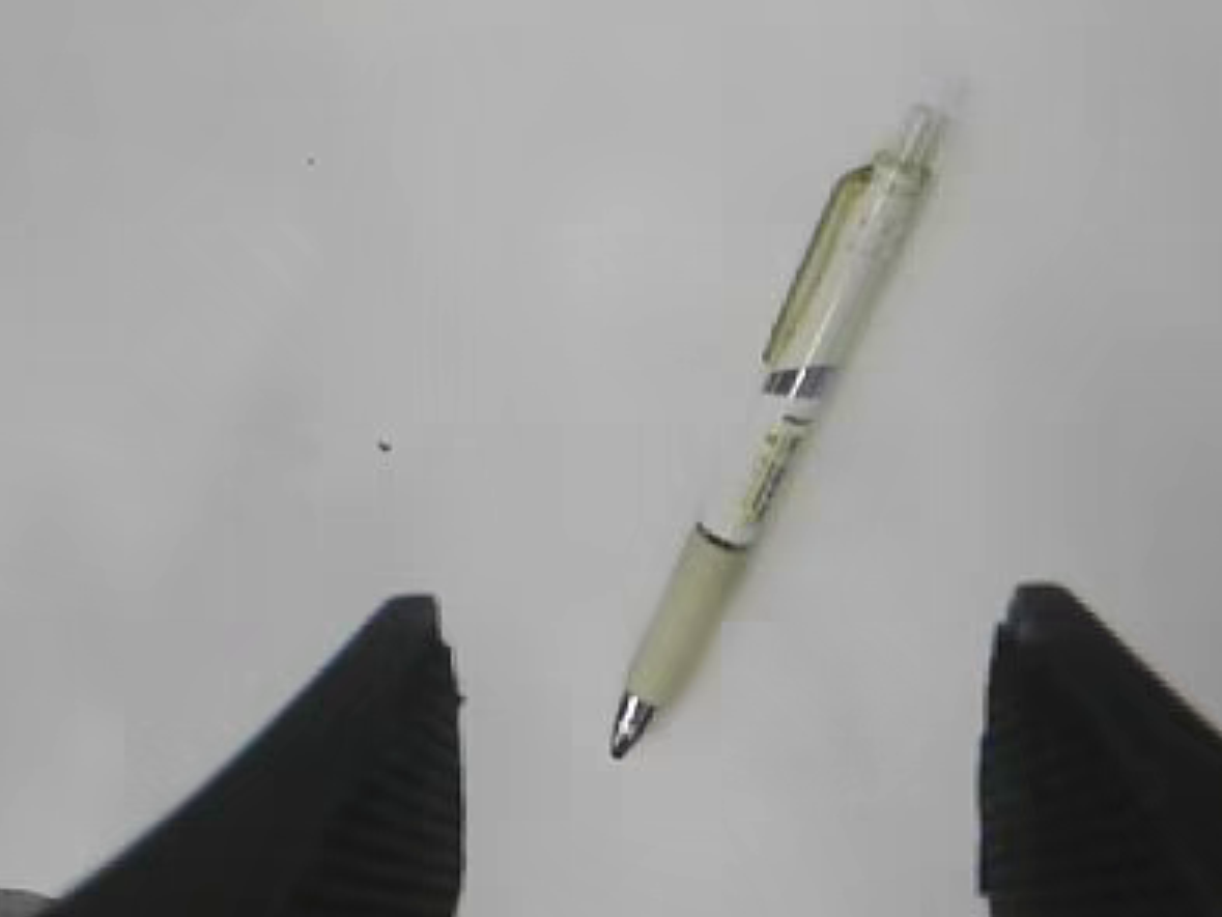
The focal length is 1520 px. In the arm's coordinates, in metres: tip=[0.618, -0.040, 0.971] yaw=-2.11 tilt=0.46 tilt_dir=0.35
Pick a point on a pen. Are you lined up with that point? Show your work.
Pen: pixel (778, 427)
Where the gripper would land: (1033, 320)
Gap right in the picture ≈ -0.048 m
Gap up in the picture ≈ -0.022 m
Picture right, in the arm's axes = (cos(yaw), sin(yaw)) = (cos(-2.11), sin(-2.11)) = (-0.513, -0.858)
Picture up, in the arm's axes = (-sin(yaw), cos(yaw)) = (0.858, -0.513)
Move = gap right * picture right + gap up * picture up = -0.048 * (-0.513, -0.858) + (-0.022) * (0.858, -0.513) = (0.006, 0.052) m
New position = tip + move = (0.618, -0.040) + (0.006, 0.052) = (0.624, 0.012) m
Length of the move = sqrt(0.006^2 + 0.052^2) = 0.052 m
Lined up (within 0.02 m)? 0.052 >= 0.02, so no
